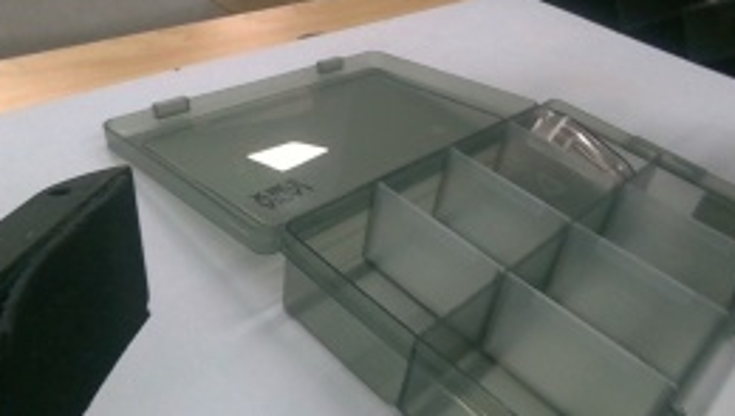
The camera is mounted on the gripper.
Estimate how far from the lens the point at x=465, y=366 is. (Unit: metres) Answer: 0.230 metres
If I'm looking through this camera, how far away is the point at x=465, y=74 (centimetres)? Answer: 45.0 centimetres
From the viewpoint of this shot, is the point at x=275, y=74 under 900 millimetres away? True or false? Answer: True
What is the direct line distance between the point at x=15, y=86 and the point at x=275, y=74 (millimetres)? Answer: 163 millimetres
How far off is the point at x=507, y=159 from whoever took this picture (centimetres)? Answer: 31.1 centimetres
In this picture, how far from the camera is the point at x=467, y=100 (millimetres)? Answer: 385 millimetres
